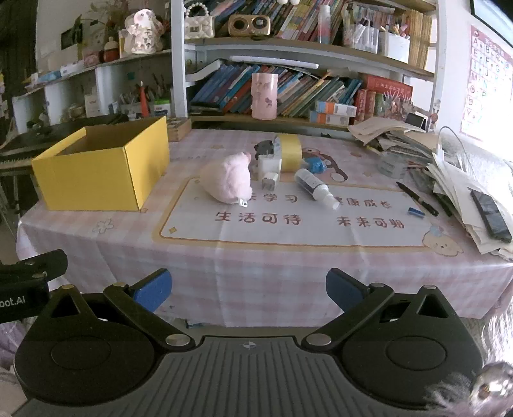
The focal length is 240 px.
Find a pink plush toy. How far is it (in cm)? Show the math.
Location: (229, 181)
Opposite edges: (224, 157), (226, 204)
Size in pixels = sqrt((226 - 224)**2 + (204 - 157)**2) = 47 px
True size ~ 7.4 cm
Depth = focal length * true size / size in pixels = 240 * 7.4 / 47 = 37.8 cm
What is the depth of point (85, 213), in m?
0.370
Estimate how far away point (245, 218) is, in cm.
37.1
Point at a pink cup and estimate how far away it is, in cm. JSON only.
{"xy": [264, 96], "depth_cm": 70.9}
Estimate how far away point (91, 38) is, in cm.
76.7
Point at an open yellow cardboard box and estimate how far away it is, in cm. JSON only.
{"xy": [103, 170], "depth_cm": 32.9}
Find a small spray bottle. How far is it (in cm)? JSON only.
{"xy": [316, 188], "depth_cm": 40.5}
